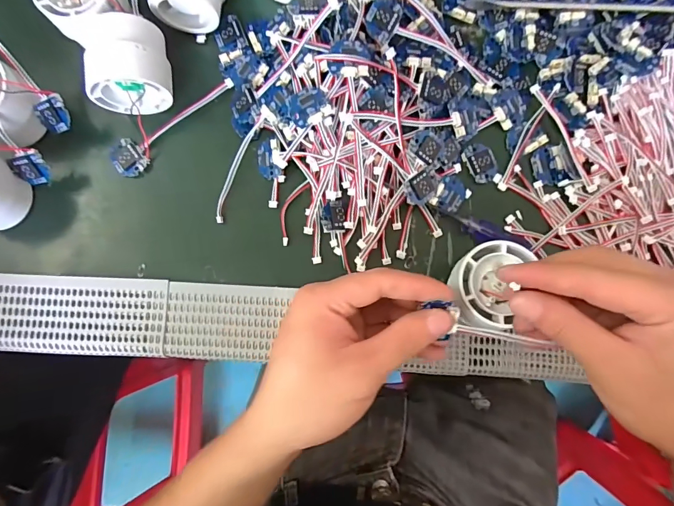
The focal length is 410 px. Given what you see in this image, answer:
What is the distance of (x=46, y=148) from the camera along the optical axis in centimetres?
30.9

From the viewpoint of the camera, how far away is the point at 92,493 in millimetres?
589

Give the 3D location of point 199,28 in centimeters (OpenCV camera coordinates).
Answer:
(-10.7, -17.5, 31.9)

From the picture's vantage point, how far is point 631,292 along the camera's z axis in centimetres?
19.3

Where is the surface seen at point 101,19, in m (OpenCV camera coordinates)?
(-0.157, -0.156, 0.274)

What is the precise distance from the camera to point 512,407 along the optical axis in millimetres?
469

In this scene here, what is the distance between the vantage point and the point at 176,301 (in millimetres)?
303

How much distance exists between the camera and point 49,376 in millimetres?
515

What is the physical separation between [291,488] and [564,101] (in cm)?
40.7

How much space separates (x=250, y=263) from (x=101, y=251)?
0.366 ft

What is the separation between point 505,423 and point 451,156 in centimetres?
31.8

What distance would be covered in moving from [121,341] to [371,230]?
20.3cm

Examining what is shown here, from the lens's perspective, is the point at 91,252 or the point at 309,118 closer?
the point at 309,118

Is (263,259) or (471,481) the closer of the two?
(263,259)

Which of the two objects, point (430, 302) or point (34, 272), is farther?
point (34, 272)

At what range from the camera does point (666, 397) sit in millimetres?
190

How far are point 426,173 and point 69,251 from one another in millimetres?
271

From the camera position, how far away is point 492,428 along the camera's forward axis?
45.0 centimetres

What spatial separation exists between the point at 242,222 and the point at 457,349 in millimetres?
184

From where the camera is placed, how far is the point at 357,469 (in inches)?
15.84

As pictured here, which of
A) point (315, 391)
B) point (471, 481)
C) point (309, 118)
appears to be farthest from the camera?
point (471, 481)

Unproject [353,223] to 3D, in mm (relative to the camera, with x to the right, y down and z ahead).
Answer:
(12, -21, 298)

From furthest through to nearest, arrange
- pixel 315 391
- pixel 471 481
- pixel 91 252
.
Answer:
pixel 471 481
pixel 91 252
pixel 315 391
